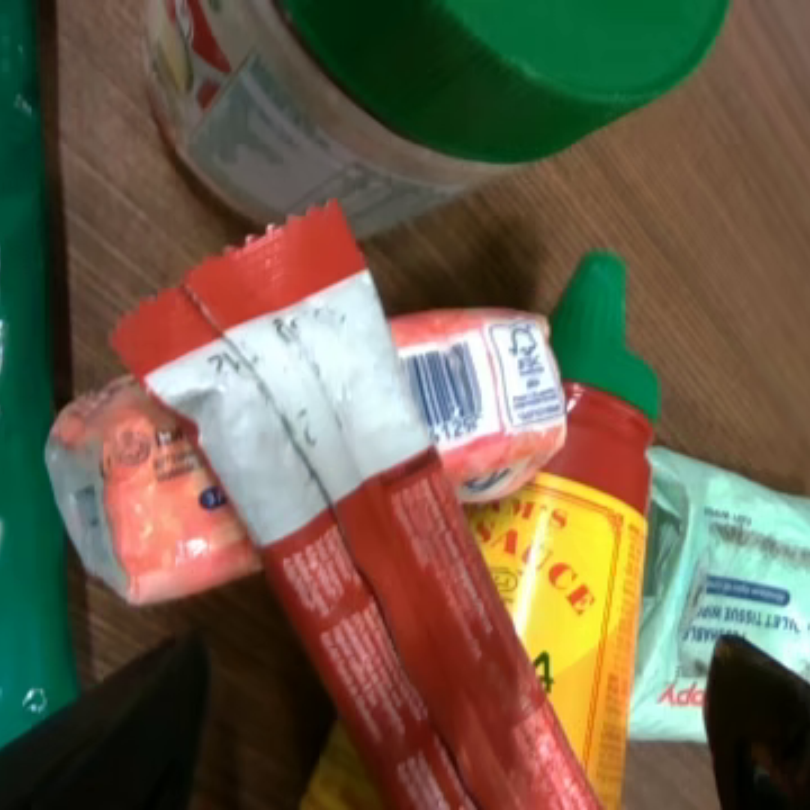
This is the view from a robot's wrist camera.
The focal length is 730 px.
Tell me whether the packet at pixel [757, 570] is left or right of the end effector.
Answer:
right
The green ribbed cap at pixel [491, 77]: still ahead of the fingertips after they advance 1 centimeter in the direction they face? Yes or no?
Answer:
yes
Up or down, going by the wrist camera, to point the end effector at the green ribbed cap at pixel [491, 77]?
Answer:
up
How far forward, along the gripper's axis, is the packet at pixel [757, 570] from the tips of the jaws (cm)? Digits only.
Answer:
9.2
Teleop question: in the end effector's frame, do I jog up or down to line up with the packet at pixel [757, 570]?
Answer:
down
